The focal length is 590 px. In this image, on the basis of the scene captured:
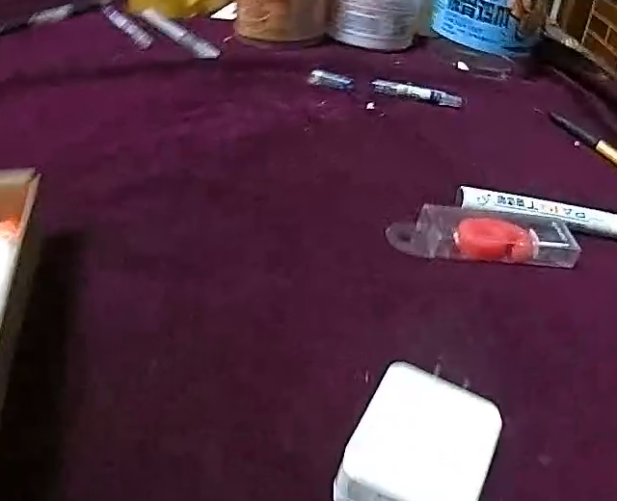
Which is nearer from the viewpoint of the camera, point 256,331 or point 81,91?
point 256,331

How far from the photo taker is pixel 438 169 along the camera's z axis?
0.36 m

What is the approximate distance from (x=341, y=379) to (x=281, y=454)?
42mm

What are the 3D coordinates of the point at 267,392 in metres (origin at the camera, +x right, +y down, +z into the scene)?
(-0.015, 0.053, 0.217)

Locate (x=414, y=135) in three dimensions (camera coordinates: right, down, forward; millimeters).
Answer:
(70, -79, 389)

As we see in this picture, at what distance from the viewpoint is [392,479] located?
16.7 centimetres

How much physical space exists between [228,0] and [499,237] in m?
0.40

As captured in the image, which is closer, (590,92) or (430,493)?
(430,493)

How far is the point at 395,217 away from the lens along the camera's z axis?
12.33 inches

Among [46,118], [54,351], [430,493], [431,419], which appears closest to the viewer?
[430,493]

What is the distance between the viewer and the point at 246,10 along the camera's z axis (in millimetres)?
468

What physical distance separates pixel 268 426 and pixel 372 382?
0.05 meters

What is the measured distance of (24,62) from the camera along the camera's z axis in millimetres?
433

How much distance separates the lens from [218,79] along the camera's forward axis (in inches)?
16.62

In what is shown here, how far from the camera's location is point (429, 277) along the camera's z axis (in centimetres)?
27.9

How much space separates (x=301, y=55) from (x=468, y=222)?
244 mm

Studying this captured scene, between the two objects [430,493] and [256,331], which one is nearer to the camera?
[430,493]

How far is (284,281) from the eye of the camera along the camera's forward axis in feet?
0.87

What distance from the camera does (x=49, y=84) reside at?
15.90 inches

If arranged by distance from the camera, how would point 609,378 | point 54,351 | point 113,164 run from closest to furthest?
point 54,351, point 609,378, point 113,164

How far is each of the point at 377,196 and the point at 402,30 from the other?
242mm

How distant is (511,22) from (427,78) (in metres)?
0.09

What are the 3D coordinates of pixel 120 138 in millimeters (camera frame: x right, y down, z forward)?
(-113, -72, 347)
